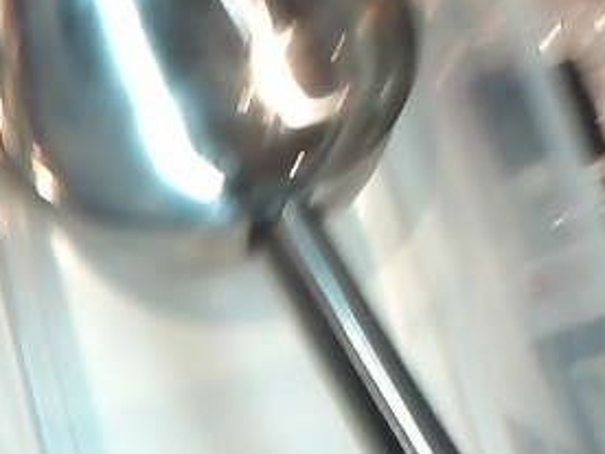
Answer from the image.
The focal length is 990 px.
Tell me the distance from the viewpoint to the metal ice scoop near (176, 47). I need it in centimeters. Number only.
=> 24.6
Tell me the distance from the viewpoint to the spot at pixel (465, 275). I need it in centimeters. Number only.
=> 30.2
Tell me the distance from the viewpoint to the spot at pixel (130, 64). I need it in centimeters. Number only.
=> 24.4
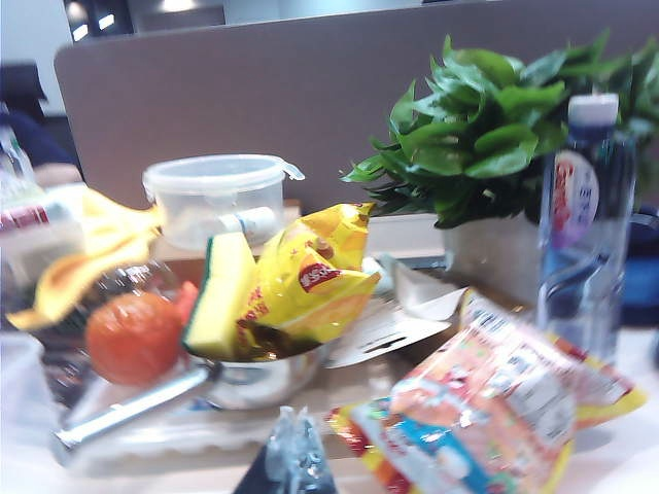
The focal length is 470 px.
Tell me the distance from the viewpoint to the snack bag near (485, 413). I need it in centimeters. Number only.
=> 27.2
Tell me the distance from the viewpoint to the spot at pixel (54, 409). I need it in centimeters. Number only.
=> 41.9
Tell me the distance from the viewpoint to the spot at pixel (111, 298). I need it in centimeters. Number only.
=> 45.4
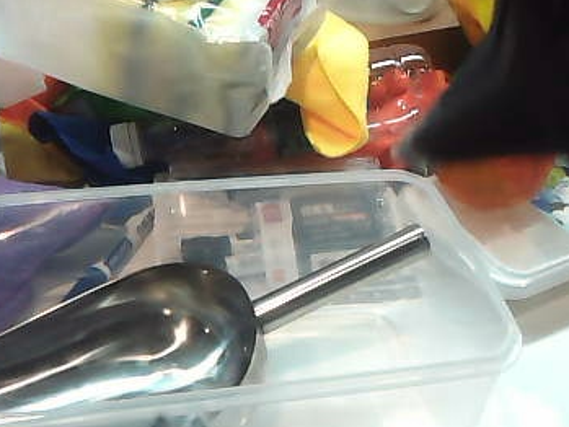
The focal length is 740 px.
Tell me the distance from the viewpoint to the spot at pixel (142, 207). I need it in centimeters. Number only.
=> 40.0
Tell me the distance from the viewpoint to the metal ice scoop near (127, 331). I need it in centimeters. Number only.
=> 39.9
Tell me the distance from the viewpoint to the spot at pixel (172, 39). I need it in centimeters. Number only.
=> 39.4
